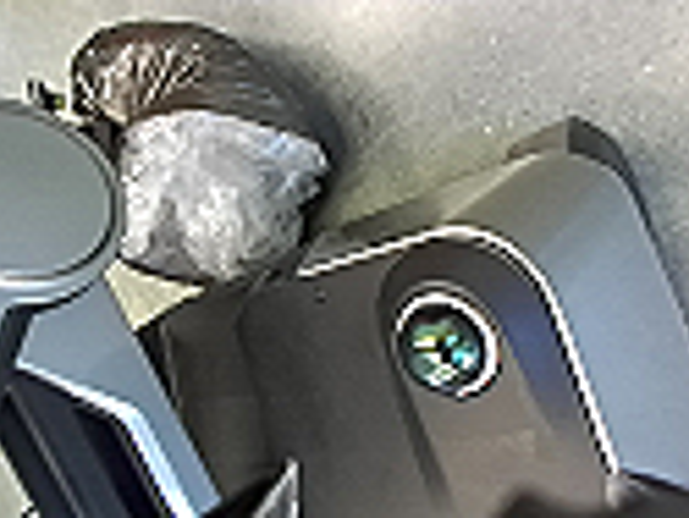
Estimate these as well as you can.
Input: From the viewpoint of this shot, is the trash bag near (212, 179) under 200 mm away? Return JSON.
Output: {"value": false}
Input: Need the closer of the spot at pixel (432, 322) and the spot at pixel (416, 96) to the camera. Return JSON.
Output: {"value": "spot at pixel (432, 322)"}
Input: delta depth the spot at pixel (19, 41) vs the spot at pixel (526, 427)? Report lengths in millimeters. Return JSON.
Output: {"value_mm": 752}
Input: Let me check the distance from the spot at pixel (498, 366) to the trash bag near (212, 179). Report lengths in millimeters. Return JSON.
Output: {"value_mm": 370}
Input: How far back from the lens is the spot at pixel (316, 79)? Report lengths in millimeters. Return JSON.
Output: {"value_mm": 581}
